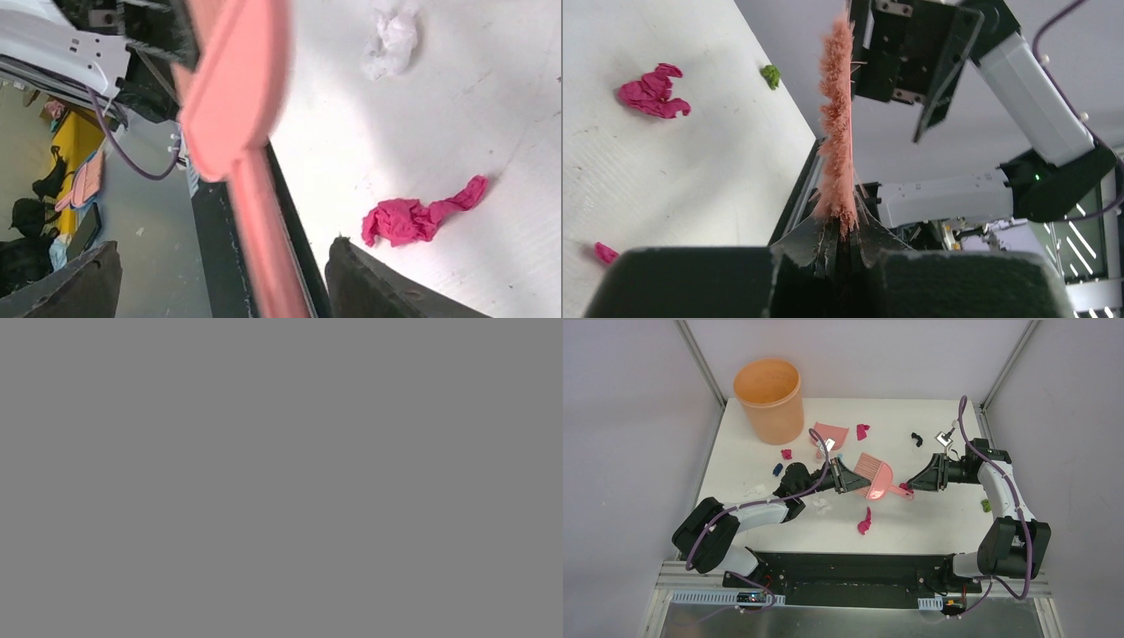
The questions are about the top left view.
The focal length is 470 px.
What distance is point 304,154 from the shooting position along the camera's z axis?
49.5 cm

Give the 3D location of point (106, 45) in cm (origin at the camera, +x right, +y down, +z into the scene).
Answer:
(-21.6, -13.9, 56.5)

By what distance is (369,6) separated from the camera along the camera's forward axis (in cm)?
49.2

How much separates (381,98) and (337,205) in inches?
4.04

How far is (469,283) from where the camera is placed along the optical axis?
321mm

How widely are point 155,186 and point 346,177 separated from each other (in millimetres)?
419

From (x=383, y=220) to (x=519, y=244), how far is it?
94 millimetres

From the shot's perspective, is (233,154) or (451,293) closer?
(233,154)

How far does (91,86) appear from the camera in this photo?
57.8 cm

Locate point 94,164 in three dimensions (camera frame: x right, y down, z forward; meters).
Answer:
(-0.425, 0.013, 1.021)

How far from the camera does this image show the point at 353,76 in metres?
0.476

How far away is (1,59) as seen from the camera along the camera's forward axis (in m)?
0.826

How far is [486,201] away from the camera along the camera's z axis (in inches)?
13.06

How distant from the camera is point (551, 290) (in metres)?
0.284

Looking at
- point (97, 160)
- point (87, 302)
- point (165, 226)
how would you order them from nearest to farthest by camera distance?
point (87, 302), point (165, 226), point (97, 160)

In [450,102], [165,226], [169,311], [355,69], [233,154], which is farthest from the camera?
[165,226]

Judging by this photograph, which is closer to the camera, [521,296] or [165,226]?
[521,296]

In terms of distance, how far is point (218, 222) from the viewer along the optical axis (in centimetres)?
57.8

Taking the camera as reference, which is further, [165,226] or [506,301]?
[165,226]

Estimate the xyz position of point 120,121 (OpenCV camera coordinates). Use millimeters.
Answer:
(-345, -80, 975)

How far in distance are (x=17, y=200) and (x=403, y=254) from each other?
2963 mm

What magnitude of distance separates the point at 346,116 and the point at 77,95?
2.160 feet
